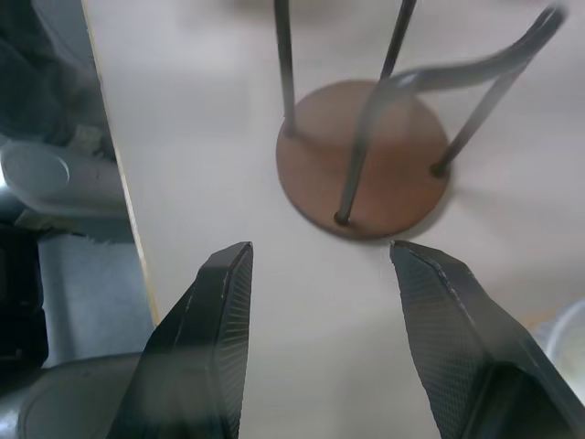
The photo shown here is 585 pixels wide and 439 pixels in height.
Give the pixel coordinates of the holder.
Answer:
[365,159]

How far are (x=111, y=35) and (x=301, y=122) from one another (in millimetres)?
165

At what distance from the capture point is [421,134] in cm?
22.0

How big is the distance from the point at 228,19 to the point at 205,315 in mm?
260

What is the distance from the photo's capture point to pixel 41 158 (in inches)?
14.64

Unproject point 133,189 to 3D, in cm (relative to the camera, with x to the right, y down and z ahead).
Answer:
(-9.7, -2.0, 22.5)

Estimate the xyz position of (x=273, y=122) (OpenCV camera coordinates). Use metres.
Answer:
(-0.009, -0.064, 0.234)

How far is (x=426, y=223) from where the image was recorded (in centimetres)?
20.6

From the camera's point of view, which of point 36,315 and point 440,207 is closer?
point 440,207

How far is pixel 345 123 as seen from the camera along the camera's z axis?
0.739 feet

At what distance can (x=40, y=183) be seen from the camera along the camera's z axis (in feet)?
1.19

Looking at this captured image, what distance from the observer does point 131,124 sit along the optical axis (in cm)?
24.0

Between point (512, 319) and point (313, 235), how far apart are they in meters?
0.14

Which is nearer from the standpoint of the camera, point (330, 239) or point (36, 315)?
point (330, 239)

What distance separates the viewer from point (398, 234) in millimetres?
204

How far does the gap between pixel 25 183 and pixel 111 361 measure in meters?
0.20

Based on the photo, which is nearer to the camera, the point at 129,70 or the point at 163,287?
the point at 163,287

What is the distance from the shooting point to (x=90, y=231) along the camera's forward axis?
0.43m
